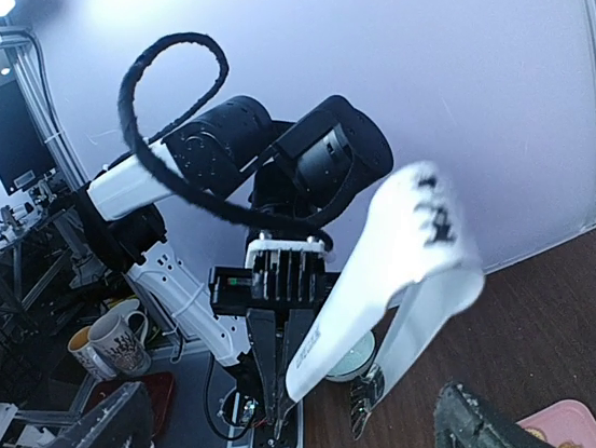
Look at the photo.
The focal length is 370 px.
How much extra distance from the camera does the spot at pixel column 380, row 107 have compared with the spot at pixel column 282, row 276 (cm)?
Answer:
~39.2 cm
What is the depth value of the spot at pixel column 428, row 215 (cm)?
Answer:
~6.2 cm
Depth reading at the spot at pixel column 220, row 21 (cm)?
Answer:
~49.2 cm
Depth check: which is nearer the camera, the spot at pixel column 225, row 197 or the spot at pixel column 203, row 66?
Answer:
The spot at pixel column 225, row 197
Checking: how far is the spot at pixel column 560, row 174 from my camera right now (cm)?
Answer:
~59.8 cm
